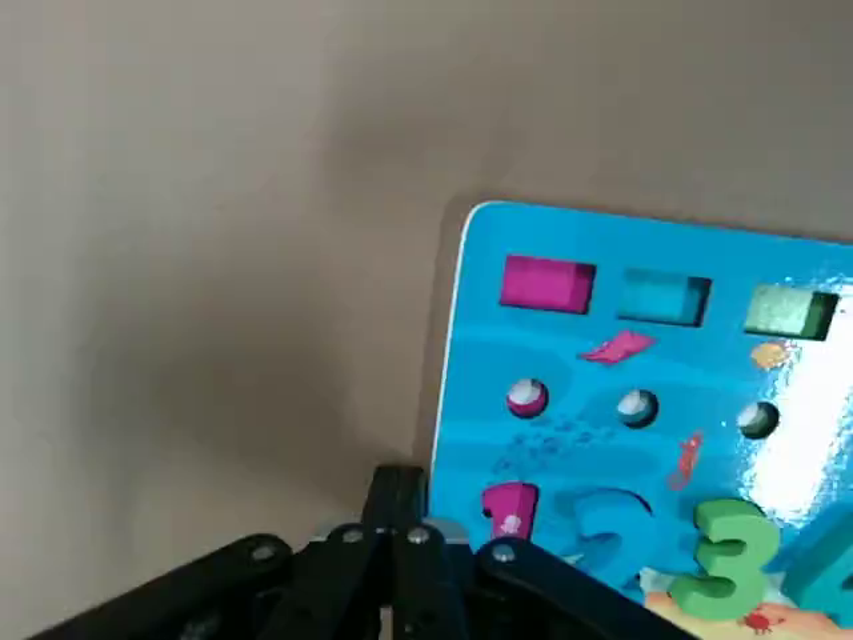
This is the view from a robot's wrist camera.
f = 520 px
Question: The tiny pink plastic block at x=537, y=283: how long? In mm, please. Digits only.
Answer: 24

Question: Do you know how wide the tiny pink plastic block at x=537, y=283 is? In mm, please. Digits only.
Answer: 14

